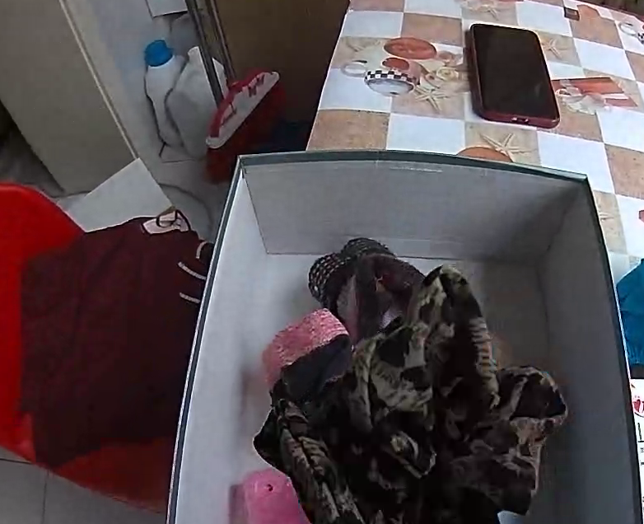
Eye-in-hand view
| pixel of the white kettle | white kettle not found |
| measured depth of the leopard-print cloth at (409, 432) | 8.3 cm |
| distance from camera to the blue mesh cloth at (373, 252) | not visible |
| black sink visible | no |
